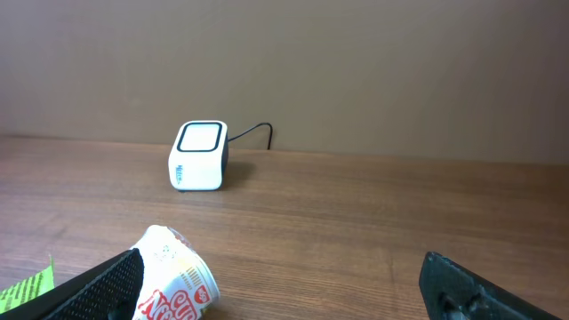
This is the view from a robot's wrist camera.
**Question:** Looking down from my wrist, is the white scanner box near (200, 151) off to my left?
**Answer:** yes

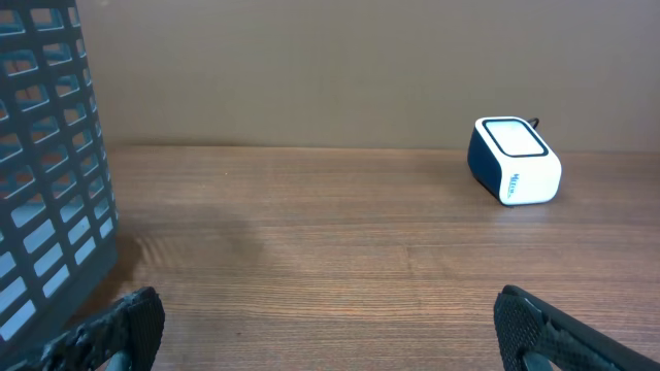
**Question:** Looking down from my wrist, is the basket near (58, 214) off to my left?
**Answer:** yes

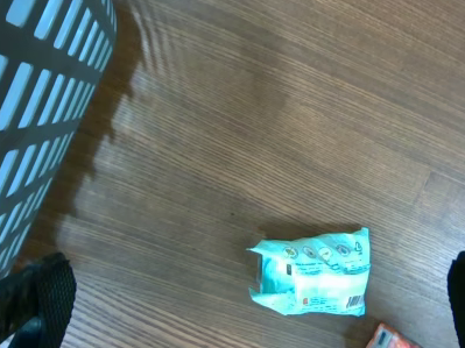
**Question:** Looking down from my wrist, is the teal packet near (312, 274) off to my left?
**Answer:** no

